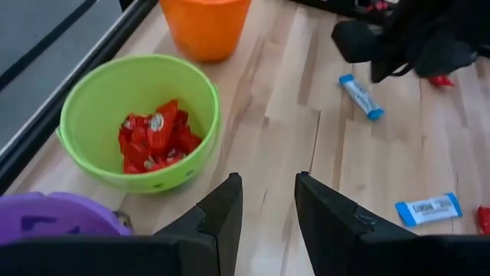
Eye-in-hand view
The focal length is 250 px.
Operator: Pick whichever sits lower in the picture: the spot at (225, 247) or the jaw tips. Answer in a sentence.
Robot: The spot at (225, 247) is lower in the picture.
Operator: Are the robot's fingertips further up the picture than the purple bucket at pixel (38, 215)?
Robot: Yes.
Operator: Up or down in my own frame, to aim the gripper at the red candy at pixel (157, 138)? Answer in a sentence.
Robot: It's down in the gripper's frame.
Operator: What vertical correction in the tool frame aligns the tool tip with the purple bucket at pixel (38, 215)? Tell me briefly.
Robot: Estimate: 69 millimetres down.
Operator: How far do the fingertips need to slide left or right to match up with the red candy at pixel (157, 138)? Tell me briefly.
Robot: 115 millimetres to the left, roughly.
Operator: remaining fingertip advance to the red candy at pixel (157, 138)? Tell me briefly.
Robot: 173 millimetres in the pointing direction.
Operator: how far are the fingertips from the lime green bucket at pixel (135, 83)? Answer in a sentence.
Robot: That's about 250 millimetres.
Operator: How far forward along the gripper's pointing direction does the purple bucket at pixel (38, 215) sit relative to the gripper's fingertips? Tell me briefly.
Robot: 68 millimetres forward.
